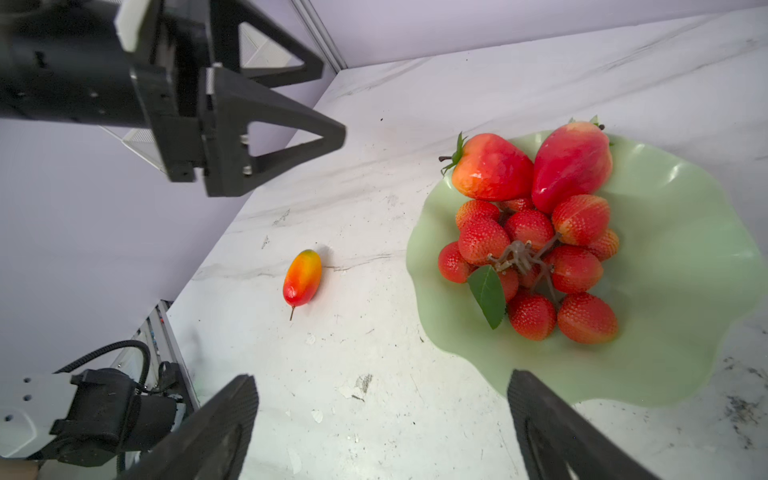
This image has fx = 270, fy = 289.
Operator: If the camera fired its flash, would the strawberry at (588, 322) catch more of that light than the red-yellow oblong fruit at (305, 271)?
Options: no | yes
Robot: yes
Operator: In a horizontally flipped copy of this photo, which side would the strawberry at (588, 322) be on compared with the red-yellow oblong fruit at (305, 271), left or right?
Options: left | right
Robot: left
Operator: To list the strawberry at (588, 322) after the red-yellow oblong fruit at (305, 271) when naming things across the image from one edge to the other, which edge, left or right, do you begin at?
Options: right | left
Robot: left
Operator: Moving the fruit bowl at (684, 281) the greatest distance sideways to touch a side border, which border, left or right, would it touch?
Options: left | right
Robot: left
